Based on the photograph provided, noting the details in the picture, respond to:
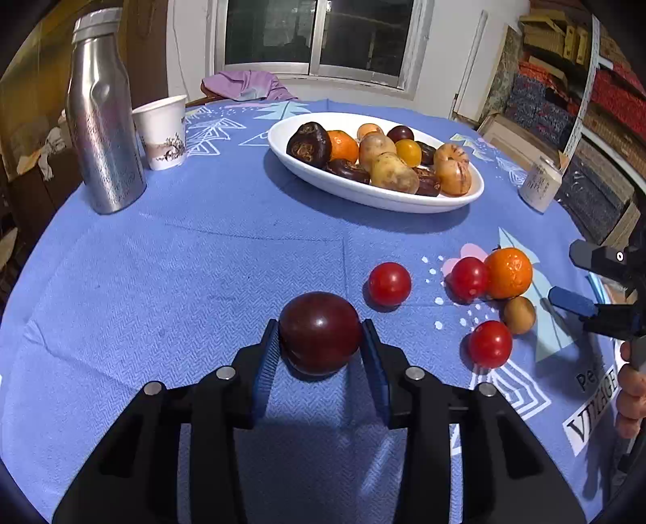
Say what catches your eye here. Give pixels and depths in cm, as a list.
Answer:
- tabletop (161, 282): 14.3 cm
- loose orange (507, 273): 13.9 cm
- white dish (403, 202): 17.4 cm

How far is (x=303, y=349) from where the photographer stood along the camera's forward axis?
10.1cm

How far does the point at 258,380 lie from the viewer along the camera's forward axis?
0.07m

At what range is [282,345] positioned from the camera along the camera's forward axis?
0.11 metres

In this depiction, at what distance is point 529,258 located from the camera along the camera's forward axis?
208mm

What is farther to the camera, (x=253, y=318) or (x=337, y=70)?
(x=337, y=70)

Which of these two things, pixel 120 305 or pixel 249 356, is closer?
pixel 249 356

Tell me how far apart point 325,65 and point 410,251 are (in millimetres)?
1418

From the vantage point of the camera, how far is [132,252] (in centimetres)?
15.5

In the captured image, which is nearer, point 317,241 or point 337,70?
point 317,241

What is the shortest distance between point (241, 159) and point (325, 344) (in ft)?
0.81

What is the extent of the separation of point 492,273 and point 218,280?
19.0cm

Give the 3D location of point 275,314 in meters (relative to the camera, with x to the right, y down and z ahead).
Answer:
(-0.025, 0.028, 0.140)

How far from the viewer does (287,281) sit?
0.512ft

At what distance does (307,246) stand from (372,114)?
44.1cm

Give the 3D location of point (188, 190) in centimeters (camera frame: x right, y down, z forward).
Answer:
(-13.0, -7.4, 21.5)

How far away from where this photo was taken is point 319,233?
0.619ft

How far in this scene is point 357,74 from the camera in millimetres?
1110
